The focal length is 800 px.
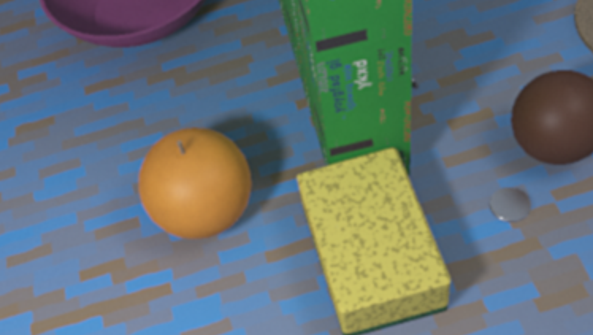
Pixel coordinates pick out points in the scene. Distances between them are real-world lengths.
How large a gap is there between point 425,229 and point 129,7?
316 mm

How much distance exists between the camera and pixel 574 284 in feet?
1.51

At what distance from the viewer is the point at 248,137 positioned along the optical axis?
54.7cm

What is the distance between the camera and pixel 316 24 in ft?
1.29

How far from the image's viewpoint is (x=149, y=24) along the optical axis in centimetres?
61.6

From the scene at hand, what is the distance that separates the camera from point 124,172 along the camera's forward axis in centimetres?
54.2

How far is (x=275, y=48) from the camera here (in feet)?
1.94

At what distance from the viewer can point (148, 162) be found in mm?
472

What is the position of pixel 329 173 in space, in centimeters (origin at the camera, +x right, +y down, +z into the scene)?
(1.9, 0.4, 47.7)

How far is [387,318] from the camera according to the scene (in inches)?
17.52

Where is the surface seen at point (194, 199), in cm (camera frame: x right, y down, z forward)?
(-5.9, 1.8, 45.8)

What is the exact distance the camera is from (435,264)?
0.43 meters

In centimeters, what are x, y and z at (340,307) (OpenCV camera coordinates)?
(2.3, 7.5, 42.7)
